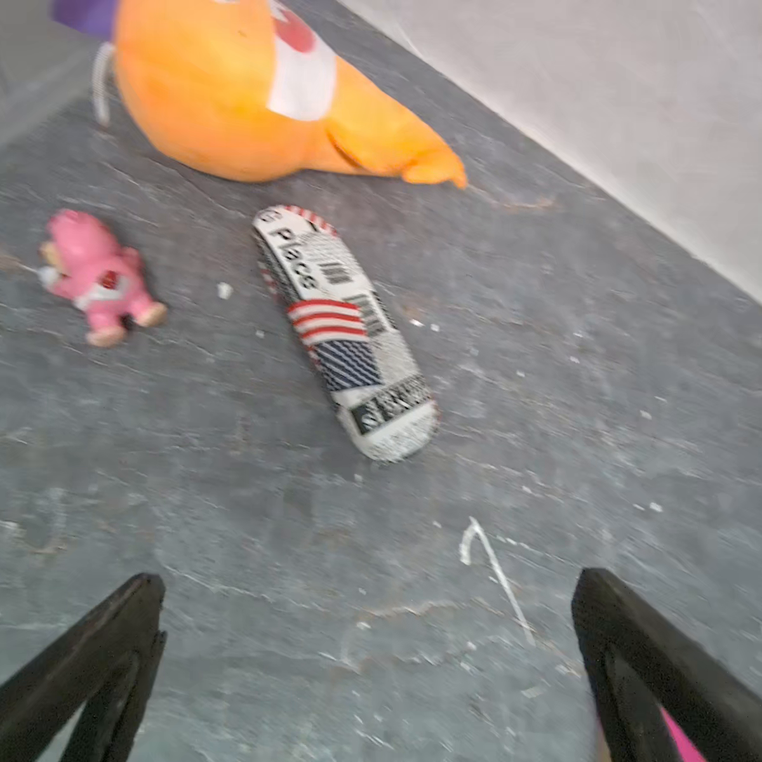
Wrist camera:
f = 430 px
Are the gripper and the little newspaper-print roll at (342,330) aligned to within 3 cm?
yes
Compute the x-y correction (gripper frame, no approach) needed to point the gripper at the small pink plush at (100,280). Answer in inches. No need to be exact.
It's 5 in to the left and 1 in up.
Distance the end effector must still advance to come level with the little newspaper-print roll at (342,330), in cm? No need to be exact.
16 cm.
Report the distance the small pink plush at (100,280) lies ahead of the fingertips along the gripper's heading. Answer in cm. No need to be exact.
Approx. 14 cm.
